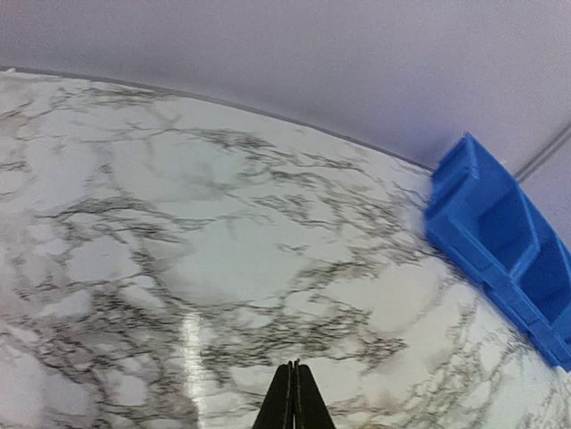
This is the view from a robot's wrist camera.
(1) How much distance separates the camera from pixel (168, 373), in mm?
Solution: about 174 mm
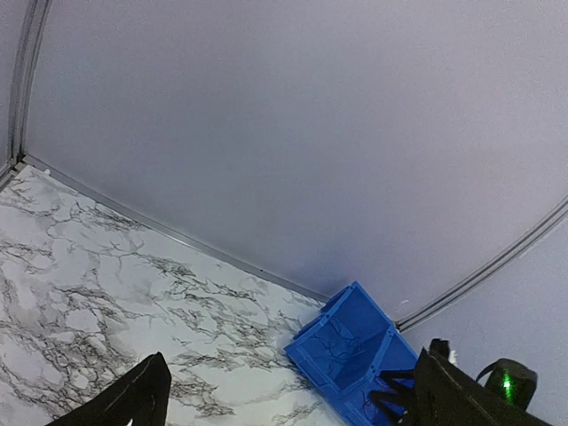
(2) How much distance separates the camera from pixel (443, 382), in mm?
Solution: about 72 mm
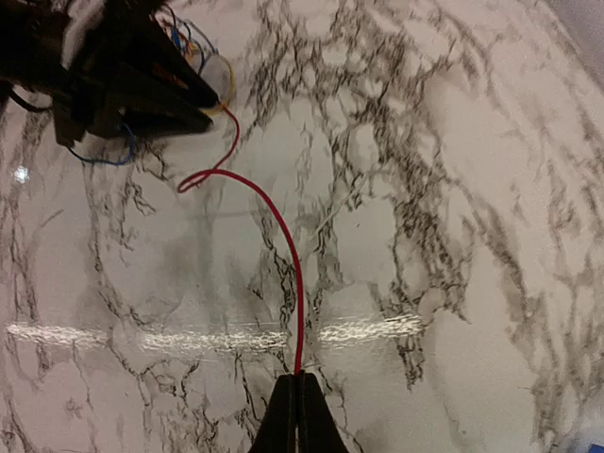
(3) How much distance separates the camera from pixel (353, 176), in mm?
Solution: about 216 mm
